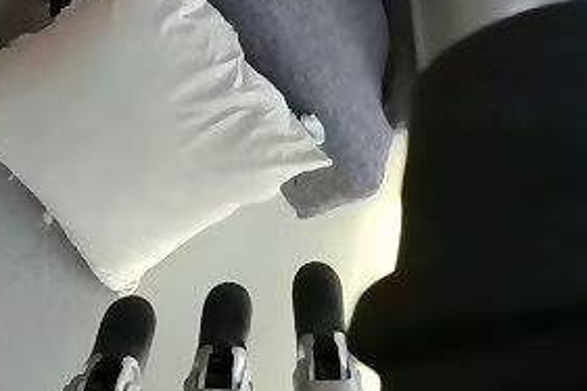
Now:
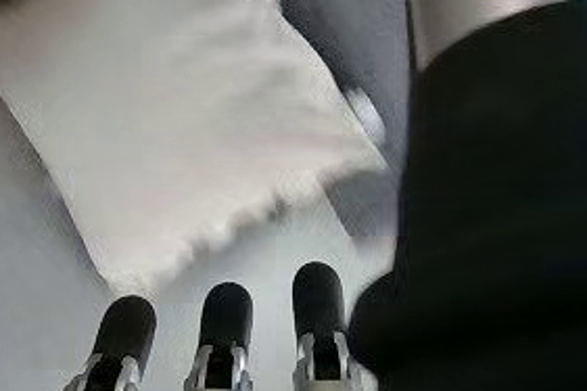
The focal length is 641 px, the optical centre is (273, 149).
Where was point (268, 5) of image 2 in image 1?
[236, 56]
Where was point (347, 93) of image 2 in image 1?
[296, 114]
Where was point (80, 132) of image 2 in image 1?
[87, 174]
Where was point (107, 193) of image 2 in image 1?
[114, 219]
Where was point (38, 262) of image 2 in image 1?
[52, 281]
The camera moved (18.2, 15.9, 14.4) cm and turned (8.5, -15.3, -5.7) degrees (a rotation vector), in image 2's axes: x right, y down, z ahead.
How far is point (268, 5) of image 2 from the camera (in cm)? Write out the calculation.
In image 1: (236, 56)
Lens distortion: small
With the camera's turn undone = (236, 56) rotated by (-8.5, 15.3, 5.7) degrees = (414, 157)
Disparity in y = 157 - 5 = 152 px
Pixels from centre = 157 - 149 = 8 px
Depth = (focal length * move down - pixels from centre * move ahead) / disparity = (641 * 15.9 - 8 * 14.4) / 152 = (10191.9 - 115.2) / 152 = 10076.7 / 152 = 66.3 cm
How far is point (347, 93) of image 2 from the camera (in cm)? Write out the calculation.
In image 1: (296, 114)
Lens distortion: small
With the camera's turn undone = (296, 114) rotated by (-8.5, 15.3, 5.7) degrees = (472, 222)
Disparity in y = 222 - 93 = 129 px
Pixels from centre = 222 - 149 = 73 px
Depth = (focal length * move down - pixels from centre * move ahead) / disparity = (641 * 15.9 - 73 * 14.4) / 129 = (10191.9 - 1051.2) / 129 = 9140.7 / 129 = 70.9 cm
